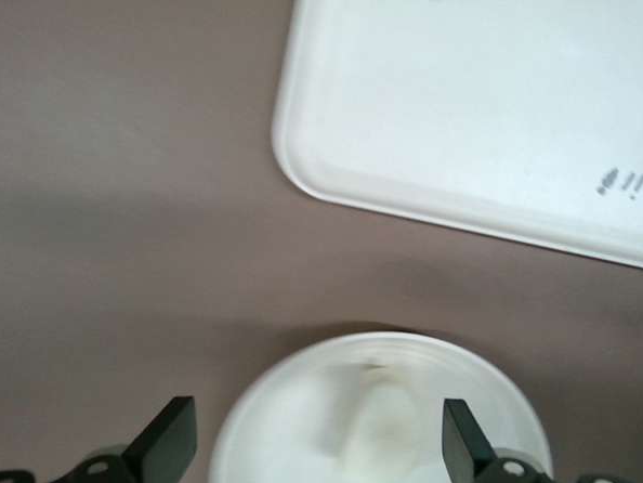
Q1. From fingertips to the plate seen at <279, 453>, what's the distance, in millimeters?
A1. From the fingertips, the distance to the plate seen at <279, 453> comes to 114 millimeters.

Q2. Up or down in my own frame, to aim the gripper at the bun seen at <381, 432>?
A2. In the gripper's own frame, pointing straight at the bun seen at <381, 432> requires the gripper to move down.

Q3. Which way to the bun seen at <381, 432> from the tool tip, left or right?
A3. To bring the tool in line with the bun seen at <381, 432>, nudge it right.

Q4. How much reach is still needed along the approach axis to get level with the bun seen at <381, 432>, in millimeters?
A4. The fingertips would come level with the bun seen at <381, 432> after a forward move of 78 millimeters.

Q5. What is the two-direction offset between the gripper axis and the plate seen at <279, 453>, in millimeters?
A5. The in-plane displacement from the gripper axis to the plate seen at <279, 453> amounts to 31 millimeters to the left and 63 millimeters down.

